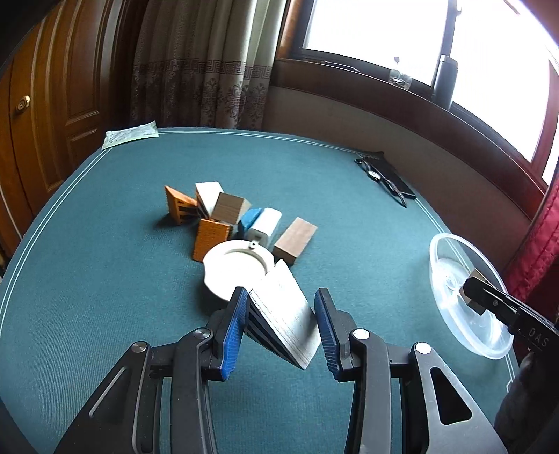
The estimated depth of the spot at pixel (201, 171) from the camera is 13 in.
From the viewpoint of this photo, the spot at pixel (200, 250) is 8 in away.
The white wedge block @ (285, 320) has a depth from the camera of 4 in.
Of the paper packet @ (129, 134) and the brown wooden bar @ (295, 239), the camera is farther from the paper packet.
